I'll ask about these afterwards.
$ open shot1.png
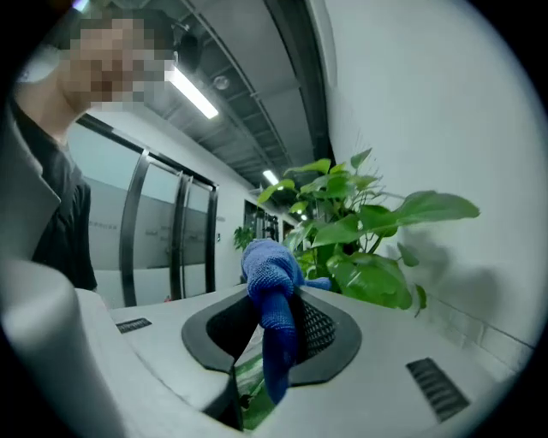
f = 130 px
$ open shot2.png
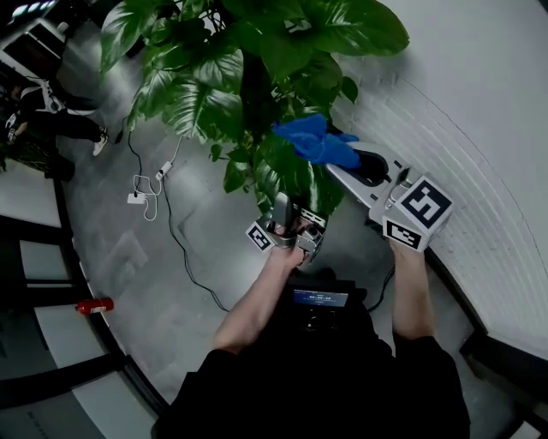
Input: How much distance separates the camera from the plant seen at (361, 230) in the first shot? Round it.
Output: About 26cm
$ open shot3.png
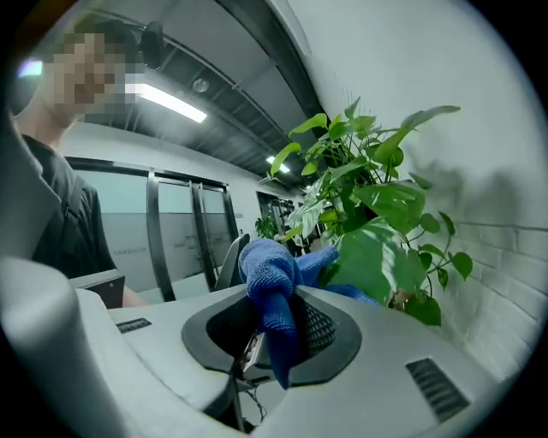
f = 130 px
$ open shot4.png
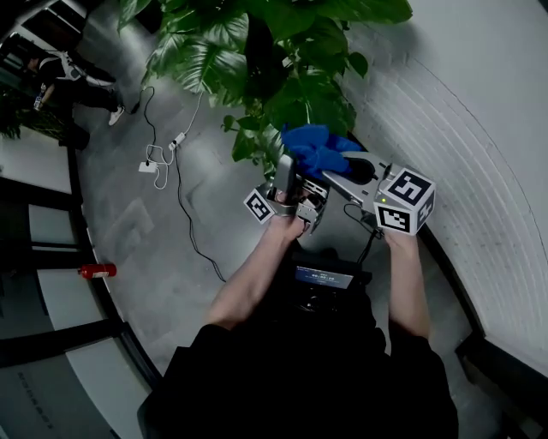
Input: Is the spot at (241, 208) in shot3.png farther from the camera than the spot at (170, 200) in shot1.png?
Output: Yep
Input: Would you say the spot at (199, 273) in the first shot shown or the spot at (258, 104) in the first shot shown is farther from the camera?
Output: The spot at (199, 273) in the first shot shown
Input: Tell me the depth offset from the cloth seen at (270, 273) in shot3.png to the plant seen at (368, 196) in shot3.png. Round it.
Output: About 16cm
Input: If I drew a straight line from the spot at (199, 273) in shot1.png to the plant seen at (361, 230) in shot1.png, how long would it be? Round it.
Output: About 315cm
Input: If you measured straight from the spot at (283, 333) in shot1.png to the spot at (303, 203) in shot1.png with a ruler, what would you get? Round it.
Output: About 50cm
